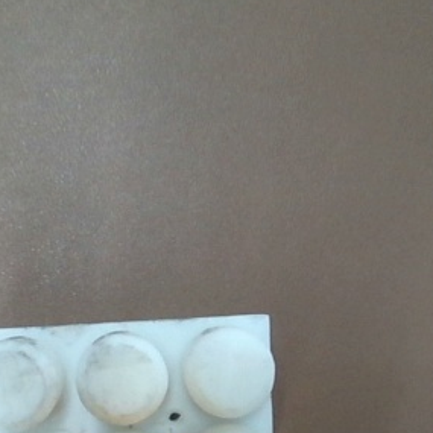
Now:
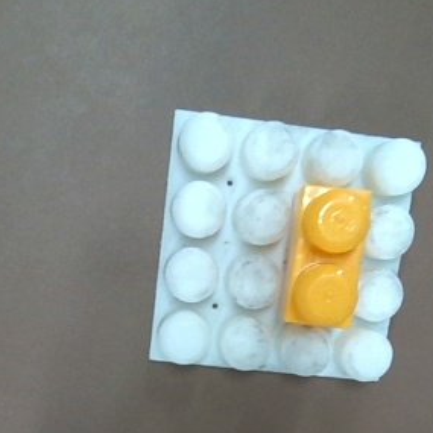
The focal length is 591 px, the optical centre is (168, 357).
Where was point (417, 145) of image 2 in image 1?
[258, 325]
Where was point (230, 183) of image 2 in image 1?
out of view
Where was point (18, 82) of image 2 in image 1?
out of view
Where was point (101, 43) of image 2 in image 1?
out of view
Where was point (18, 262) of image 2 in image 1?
out of view
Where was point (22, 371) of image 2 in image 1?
out of view
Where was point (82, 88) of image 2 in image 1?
out of view
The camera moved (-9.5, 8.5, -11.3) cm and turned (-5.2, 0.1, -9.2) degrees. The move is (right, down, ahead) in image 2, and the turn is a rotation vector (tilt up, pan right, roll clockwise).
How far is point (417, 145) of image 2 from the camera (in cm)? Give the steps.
Match in image 1: (258, 325)
Lens distortion: small
Without the rotation = (258, 325) rotated by (5.2, -0.1, 9.2) degrees = (266, 286)
Parallax in x = 266 - 417 = -151 px
Pixels from centre = 266 - 168 = 98 px
Depth = (focal length * move right - pixels from centre * move ahead) / parallax = (591 * (-9.5) - 98 * (-11.3)) / (-151) = (-5614.5 - (-1107.4)) / (-151) = -4507.1 / (-151) = 29.8 cm
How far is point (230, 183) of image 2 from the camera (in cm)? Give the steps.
Match in image 1: out of view, so can't triangulate
Depth ≈ 30.0 cm
